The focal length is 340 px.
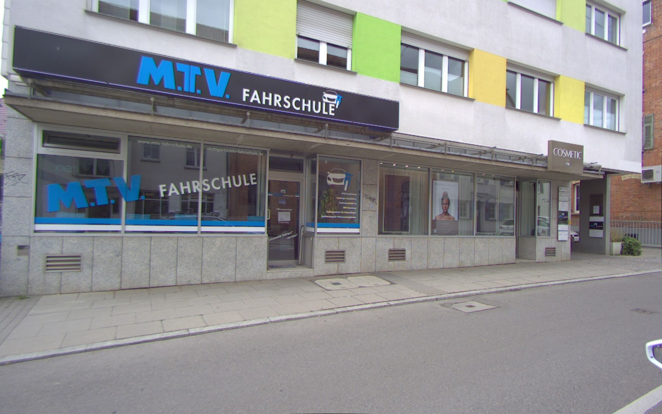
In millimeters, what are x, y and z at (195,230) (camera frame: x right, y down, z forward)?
(-2684, 397, 6600)

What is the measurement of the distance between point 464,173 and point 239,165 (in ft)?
24.2

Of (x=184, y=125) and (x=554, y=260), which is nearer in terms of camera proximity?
(x=184, y=125)

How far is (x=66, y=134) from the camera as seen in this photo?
5944mm

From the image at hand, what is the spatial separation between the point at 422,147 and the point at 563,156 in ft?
15.9

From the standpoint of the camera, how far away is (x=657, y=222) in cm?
1788

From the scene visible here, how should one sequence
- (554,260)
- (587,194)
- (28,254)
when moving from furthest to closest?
(587,194) > (554,260) > (28,254)

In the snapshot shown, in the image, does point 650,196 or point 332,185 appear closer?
point 332,185

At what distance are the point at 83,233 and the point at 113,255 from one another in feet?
1.94

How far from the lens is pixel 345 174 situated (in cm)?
879

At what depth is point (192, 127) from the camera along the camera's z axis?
616 centimetres

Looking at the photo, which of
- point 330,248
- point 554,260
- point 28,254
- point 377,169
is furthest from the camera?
point 554,260

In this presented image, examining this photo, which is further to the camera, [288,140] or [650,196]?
[650,196]

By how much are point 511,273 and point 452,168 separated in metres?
3.14

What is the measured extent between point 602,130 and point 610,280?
263 inches

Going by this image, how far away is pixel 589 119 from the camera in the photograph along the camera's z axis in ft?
40.2

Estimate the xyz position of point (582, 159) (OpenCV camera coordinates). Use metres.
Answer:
(8.58, -1.64, 11.70)

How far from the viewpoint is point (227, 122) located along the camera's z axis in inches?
231

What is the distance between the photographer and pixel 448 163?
9.03 metres

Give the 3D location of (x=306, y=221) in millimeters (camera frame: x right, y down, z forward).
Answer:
(-640, 271, 8124)

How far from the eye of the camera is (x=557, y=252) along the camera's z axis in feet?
36.8

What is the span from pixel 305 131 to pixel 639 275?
9122mm

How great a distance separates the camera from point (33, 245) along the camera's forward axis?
219 inches
